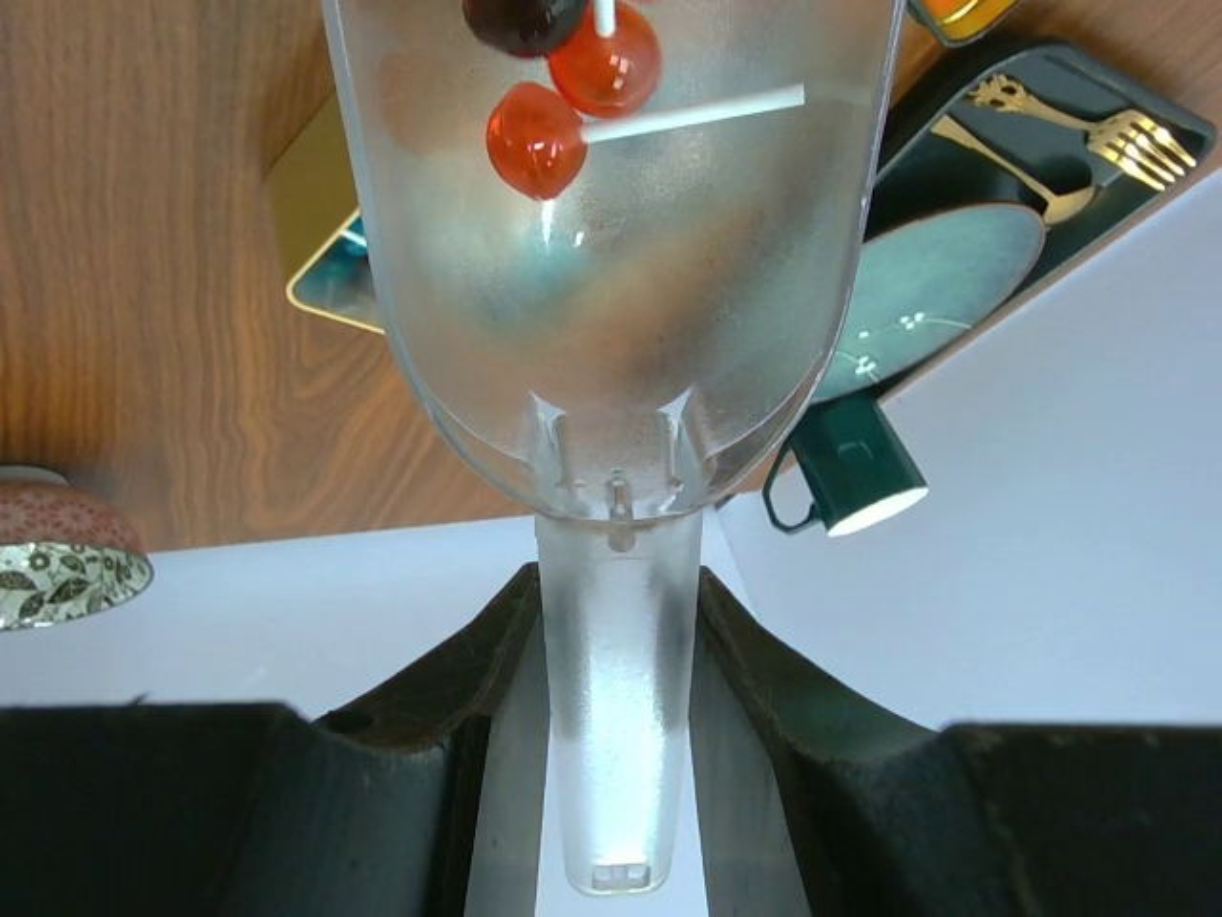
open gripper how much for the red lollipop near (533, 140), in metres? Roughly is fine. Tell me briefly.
My estimate is 0.01m.
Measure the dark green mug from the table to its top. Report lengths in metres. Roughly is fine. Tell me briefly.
It's 0.10m tall.
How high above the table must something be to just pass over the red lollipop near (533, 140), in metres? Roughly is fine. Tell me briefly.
Its top is 0.16m up.
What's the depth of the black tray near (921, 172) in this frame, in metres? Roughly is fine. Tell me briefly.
Roughly 0.38m from the viewpoint.
